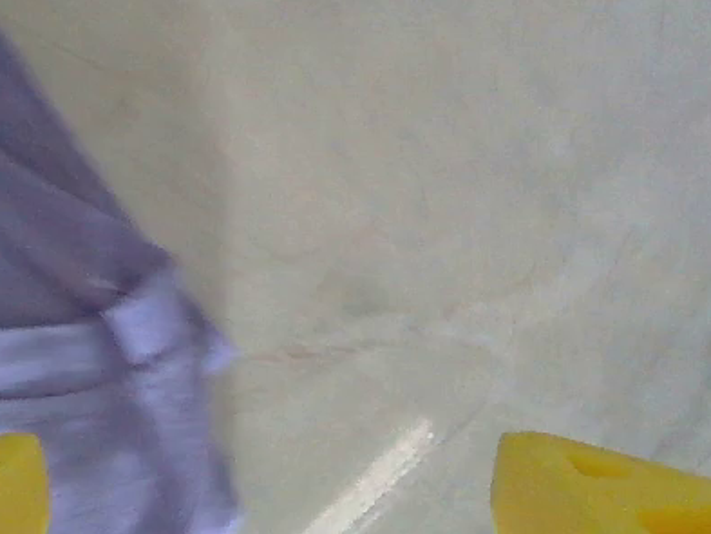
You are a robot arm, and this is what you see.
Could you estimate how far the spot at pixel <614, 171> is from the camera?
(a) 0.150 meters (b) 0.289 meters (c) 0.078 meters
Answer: b
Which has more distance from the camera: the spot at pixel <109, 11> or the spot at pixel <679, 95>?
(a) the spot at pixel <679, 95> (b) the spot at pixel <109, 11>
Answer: a
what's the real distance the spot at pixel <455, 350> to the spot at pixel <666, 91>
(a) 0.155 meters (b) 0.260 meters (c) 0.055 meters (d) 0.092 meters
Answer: a
